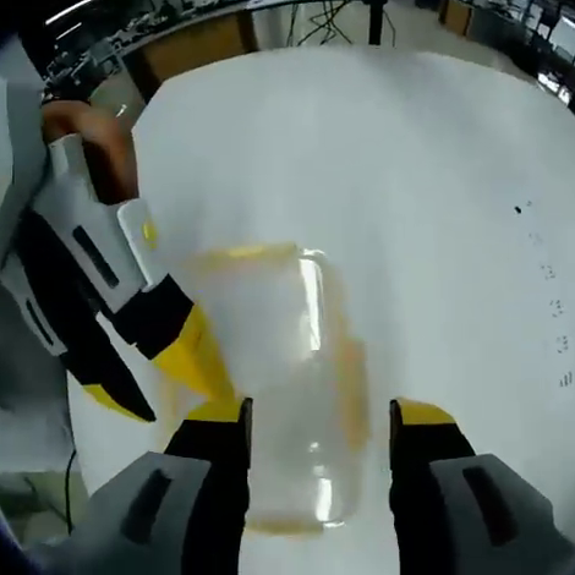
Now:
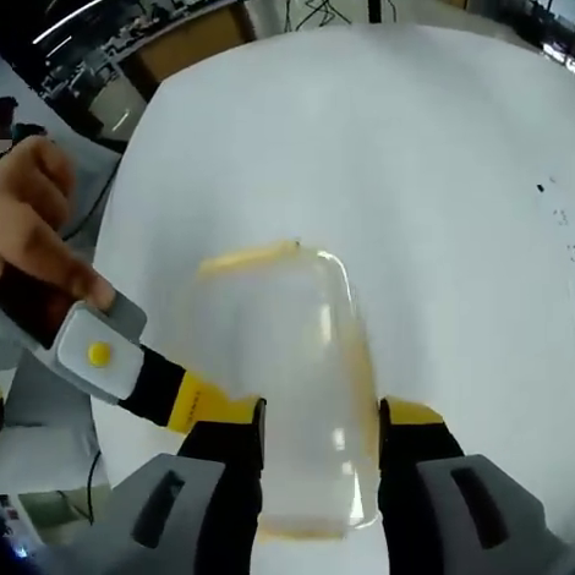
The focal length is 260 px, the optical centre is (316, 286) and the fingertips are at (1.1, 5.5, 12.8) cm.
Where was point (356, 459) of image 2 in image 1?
[341, 459]
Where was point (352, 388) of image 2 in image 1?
[339, 388]
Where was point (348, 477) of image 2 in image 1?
[332, 477]
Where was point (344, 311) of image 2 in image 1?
[334, 312]
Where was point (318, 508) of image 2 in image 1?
[303, 506]
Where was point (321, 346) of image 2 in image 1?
[309, 345]
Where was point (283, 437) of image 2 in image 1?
[269, 436]
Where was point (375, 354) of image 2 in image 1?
[361, 355]
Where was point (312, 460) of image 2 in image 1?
[298, 460]
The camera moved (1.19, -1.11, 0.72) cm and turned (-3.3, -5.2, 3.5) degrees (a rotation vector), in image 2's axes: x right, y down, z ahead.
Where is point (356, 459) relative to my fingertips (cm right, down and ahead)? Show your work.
Match in image 1: (341, 459)
Lens distortion: too large to triangulate
Depth ~ 16.9 cm
Right of the camera ~ 3.1 cm
Down from the camera ~ 13.5 cm
Offset = (right, down, depth) - fingertips = (3.1, 13.5, 16.9) - (1.1, 5.5, 12.8) = (2.0, 8.0, 4.1) cm
Would closing now pinch that exact spot? no
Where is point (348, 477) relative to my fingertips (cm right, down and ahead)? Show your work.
Match in image 1: (332, 477)
Lens distortion: too large to triangulate
Depth ~ 16.6 cm
Right of the camera ~ 2.5 cm
Down from the camera ~ 15.3 cm
Offset = (right, down, depth) - fingertips = (2.5, 15.3, 16.6) - (1.1, 5.5, 12.8) = (1.4, 9.8, 3.8) cm
Would closing now pinch that exact spot? no
